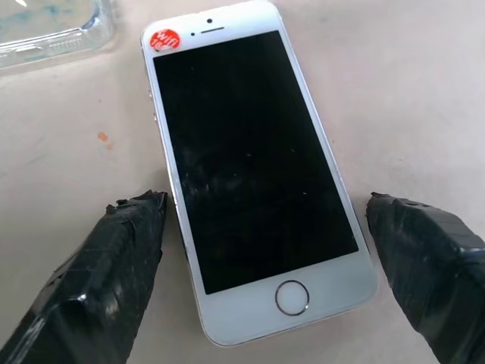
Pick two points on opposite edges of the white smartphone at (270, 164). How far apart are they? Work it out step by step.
Actual span ~ 5.5 cm
Endpoints: (171, 189), (330, 149)
Span in pixels = sqrt((330 - 171)**2 + (189 - 149)**2) = 164 px
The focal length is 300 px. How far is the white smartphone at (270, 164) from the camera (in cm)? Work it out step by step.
Depth = focal length * actual span / span in pixels = 300 * 5.5 / 164 = 10.1 cm
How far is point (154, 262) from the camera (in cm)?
8.4
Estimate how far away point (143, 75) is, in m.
0.121
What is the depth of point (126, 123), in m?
0.116
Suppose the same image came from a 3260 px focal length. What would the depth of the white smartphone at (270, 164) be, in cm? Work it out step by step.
Depth = focal length * actual span / span in pixels = 3260 * 5.5 / 164 = 109.3 cm
